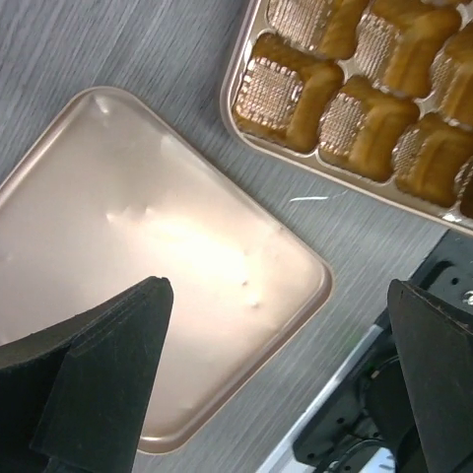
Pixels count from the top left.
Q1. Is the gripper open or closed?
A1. It is open.

Q2. fingertips to the box located at (405, 108) under 8 inches? Yes or no?
A2. Yes

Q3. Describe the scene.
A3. Two dark gripper fingers reach in from the bottom corners over a grey, streaky surface. A shiny, plain copper-pink tray or lid lies on the left, and a similar tray with rows of glossy brown compartments is at the top right. Some black equipment is visible at the bottom right.

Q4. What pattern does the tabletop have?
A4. The tabletop has a grey, streaky wood-grain pattern.

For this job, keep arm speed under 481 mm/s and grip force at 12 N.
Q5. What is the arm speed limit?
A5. 481 mm/s

Q6. Robot self-check: advance 2 inches in gripper direction; still short of the lid located at (119, 236)? Yes or no?
A6. Yes

Q7. need to line the fingers up with the lid located at (119, 236), which way, left or right?
A7. left

